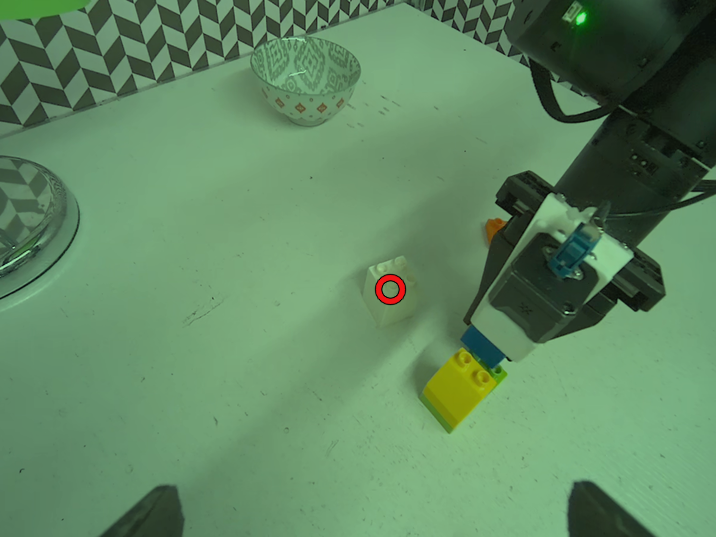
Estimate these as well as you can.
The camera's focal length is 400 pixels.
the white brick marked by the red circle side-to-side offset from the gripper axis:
3.0 cm to the right.
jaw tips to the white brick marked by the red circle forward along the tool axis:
18.6 cm.
